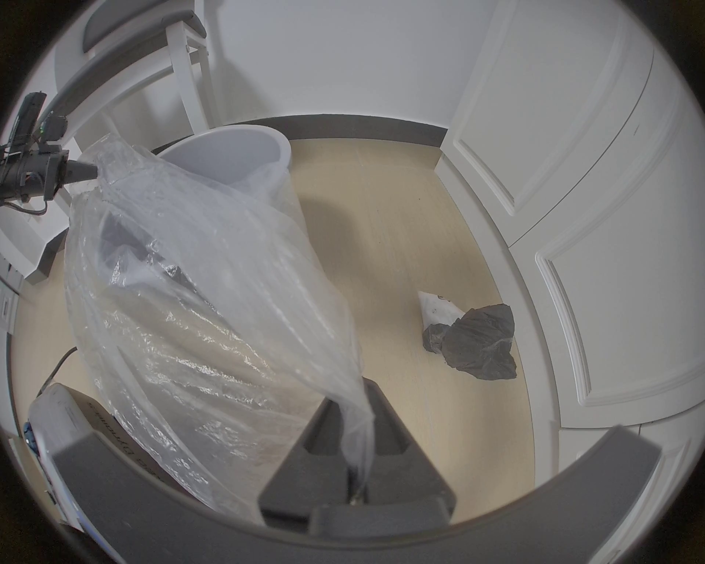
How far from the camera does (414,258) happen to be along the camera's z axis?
0.409 metres

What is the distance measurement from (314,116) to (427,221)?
535 mm

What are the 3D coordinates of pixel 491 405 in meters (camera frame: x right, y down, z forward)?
(0.280, 0.247, 0.287)

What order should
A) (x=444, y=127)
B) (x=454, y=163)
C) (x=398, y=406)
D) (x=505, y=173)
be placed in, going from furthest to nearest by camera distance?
(x=444, y=127) → (x=454, y=163) → (x=505, y=173) → (x=398, y=406)

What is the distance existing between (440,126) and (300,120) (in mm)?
552

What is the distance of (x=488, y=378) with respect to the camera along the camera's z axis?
190 millimetres

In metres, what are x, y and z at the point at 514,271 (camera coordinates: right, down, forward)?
(0.358, -0.025, 0.340)

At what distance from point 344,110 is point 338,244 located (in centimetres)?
53.3

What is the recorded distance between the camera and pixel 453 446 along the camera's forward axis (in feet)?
0.823

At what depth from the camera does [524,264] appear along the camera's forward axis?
307 millimetres

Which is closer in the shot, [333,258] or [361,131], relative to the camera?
[333,258]

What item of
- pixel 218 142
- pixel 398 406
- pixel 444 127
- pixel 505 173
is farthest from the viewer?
pixel 444 127

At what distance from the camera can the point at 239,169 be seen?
0.723ft

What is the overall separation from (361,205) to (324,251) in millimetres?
168

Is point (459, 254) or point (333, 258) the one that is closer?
point (333, 258)

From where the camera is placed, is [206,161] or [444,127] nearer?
[206,161]

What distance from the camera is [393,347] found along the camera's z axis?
322 mm

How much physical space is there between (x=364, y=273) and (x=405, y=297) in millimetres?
95

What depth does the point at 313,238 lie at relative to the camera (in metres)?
0.403

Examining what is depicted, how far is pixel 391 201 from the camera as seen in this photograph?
48.1 centimetres

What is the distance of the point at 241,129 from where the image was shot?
0.575ft

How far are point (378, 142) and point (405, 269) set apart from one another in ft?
1.854

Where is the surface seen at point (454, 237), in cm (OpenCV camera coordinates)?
(26.7, -11.9, 45.5)
